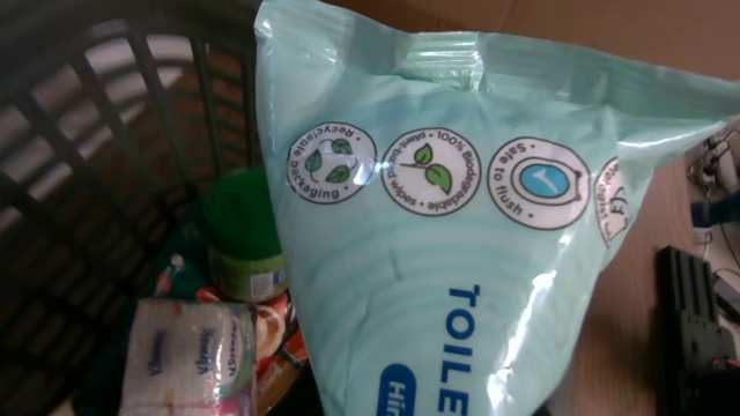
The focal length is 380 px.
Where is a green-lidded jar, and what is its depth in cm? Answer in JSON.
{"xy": [237, 217], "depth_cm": 23.5}
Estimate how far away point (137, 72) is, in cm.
24.8
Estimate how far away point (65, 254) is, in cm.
25.6
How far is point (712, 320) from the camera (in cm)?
42.5
